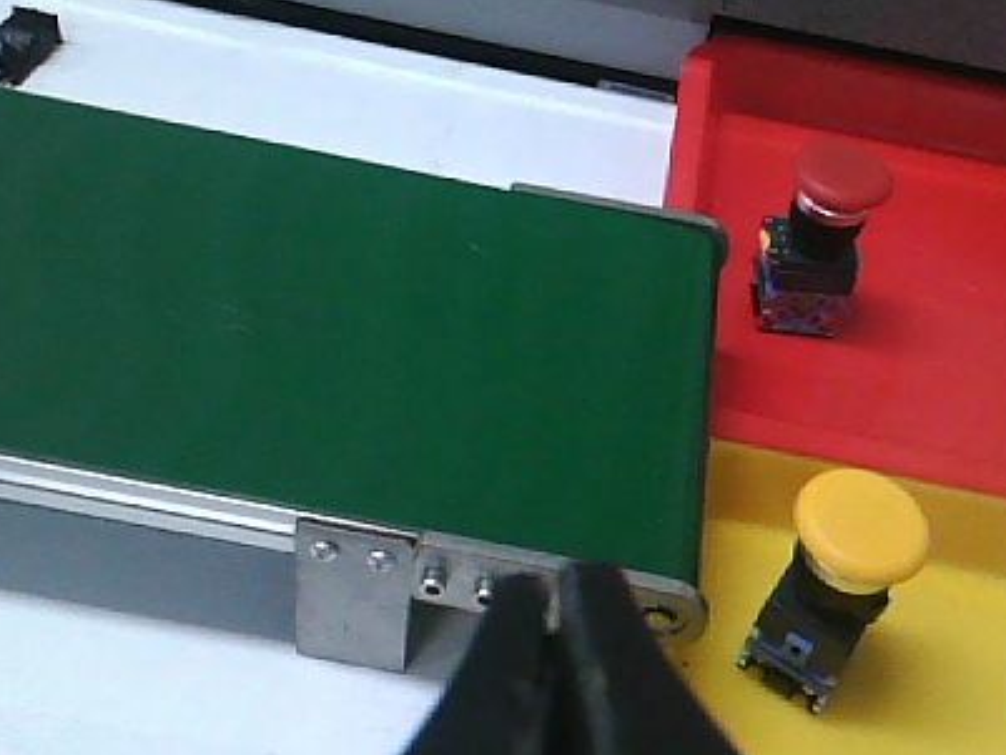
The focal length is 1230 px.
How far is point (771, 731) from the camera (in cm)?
38.0
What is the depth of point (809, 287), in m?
0.48
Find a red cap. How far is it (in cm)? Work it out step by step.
Position in the image: (844, 181)
Endpoints: (799, 180), (891, 180)
Span in the image = 891 - 799 = 92 px
Physical span ≈ 3.4 cm
Distance = focal length × physical span / span in the image = 1230 × 3.4 / 92 = 45.5 cm
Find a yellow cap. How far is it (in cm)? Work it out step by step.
Position in the image: (859, 522)
Endpoints: (799, 530), (926, 530)
Span in the image = 926 - 799 = 127 px
Physical span ≈ 3.5 cm
Distance = focal length × physical span / span in the image = 1230 × 3.5 / 127 = 33.9 cm
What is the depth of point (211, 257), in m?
0.39
